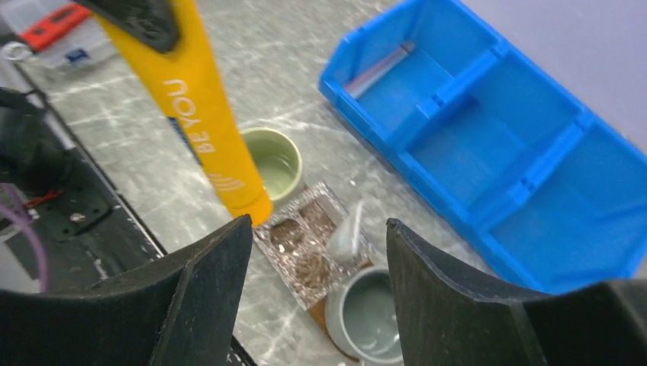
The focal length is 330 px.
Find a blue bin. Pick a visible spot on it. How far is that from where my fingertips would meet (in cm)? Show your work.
Where the fingertips would meet: pixel (316, 223), depth ≈ 14.9 cm
Blue bin: pixel (567, 183), depth ≈ 53.7 cm
Ahead = object depth - fingertip depth = 53.7 - 14.9 = 38.8 cm
Right of the fingertips ≈ 39.5 cm
Down from the fingertips ≈ -1.5 cm
Total distance = √(ahead² + right² + down²) = √(38.8² + 39.5² + (-1.5)²) = 55.4 cm
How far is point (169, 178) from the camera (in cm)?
46.5
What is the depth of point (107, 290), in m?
0.065
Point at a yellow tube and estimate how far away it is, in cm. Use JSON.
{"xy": [178, 75], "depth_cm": 14.9}
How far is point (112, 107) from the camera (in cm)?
49.4
